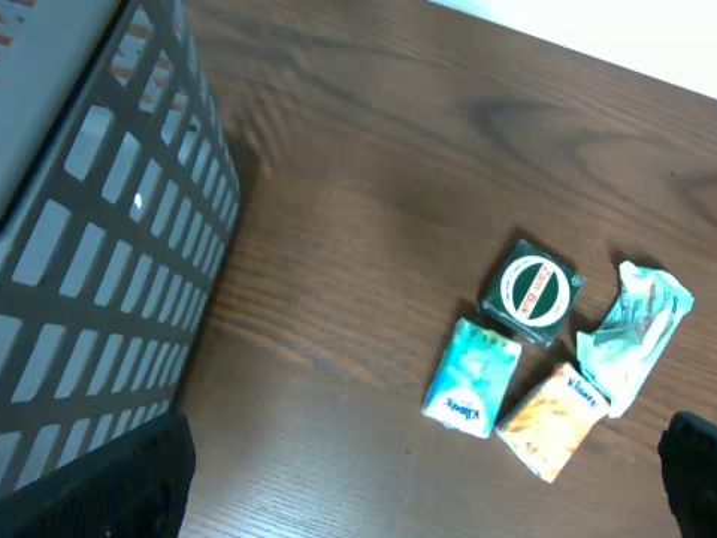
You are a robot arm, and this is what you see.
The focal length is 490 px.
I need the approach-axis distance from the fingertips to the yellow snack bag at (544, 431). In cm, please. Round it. About 19cm.
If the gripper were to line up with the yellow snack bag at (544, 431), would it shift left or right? Right for the yellow snack bag at (544, 431).
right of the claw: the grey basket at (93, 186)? No
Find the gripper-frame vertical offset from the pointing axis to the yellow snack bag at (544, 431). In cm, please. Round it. Move 19cm down.
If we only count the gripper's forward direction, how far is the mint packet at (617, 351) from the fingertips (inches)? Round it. 9in more.
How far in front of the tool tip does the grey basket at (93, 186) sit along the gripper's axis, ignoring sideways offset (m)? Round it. 0.09m more.
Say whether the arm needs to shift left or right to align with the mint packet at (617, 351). Looks like right.
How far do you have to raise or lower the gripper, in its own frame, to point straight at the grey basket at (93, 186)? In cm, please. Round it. The gripper should go 3cm up.
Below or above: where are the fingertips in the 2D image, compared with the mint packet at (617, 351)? The fingertips appear below the mint packet at (617, 351) in the 2D image.
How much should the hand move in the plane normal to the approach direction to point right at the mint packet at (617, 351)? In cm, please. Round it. Move 15cm right and 14cm down.
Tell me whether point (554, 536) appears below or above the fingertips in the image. Point (554, 536) appears below the fingertips in the image.
